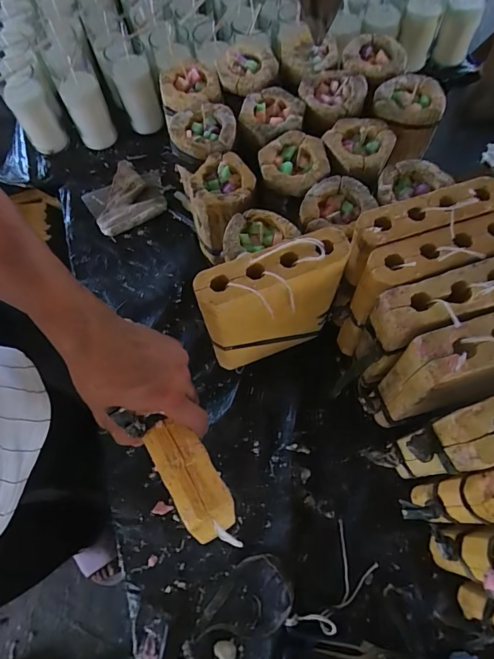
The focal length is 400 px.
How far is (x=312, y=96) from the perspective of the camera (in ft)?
1.829

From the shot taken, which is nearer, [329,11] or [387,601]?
[387,601]

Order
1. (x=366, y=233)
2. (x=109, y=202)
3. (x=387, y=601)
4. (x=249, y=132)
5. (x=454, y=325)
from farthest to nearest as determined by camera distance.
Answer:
1. (x=109, y=202)
2. (x=249, y=132)
3. (x=387, y=601)
4. (x=366, y=233)
5. (x=454, y=325)

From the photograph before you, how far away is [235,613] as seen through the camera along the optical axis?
45.0 cm

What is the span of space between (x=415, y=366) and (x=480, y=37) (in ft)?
7.744

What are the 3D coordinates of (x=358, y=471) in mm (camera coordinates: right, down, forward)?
(139, 177, 497)

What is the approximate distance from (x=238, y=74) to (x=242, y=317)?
1.300ft

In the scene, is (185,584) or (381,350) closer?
(381,350)

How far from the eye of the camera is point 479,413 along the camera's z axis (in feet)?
1.063

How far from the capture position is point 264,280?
15.17 inches

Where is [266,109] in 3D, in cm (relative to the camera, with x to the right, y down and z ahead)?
(2.7, -30.8, 55.5)

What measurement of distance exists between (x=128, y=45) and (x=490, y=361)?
704 millimetres

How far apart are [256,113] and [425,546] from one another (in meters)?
0.596

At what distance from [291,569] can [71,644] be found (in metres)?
0.925

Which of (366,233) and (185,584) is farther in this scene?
(185,584)

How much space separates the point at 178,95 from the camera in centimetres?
56.1

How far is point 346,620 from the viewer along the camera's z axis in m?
0.439

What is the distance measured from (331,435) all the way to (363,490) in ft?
0.242

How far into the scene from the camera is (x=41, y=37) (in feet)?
2.129

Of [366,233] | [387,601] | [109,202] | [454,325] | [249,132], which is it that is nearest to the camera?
[454,325]

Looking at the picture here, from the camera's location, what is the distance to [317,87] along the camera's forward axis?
0.561m

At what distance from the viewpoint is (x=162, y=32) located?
0.657 metres

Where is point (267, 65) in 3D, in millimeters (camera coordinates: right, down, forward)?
(30, -377, 566)
